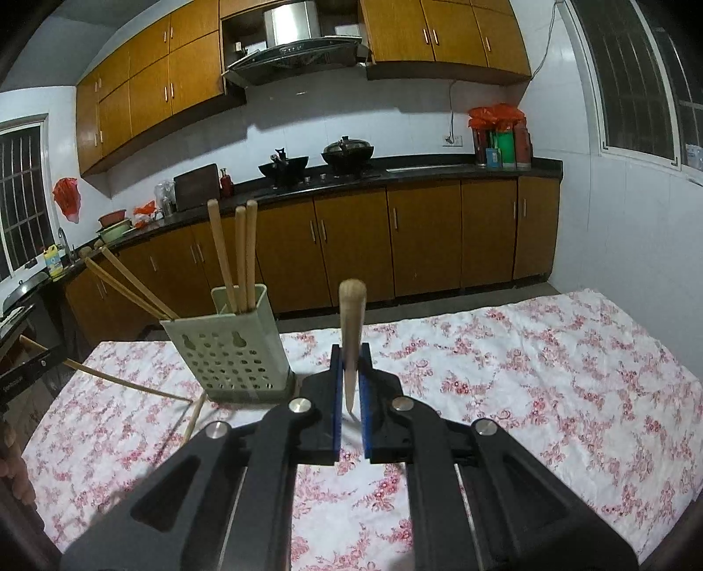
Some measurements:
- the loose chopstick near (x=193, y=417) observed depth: 29.1 centimeters
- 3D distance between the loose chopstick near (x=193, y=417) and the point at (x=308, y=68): 195.4 centimeters
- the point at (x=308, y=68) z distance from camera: 135.5 centimeters
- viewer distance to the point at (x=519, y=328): 37.9 centimeters
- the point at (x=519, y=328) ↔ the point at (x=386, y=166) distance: 165.9 centimeters
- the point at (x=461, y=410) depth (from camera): 27.1 centimeters
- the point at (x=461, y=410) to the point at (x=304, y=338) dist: 27.1 centimeters
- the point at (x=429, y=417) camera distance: 7.3 centimeters
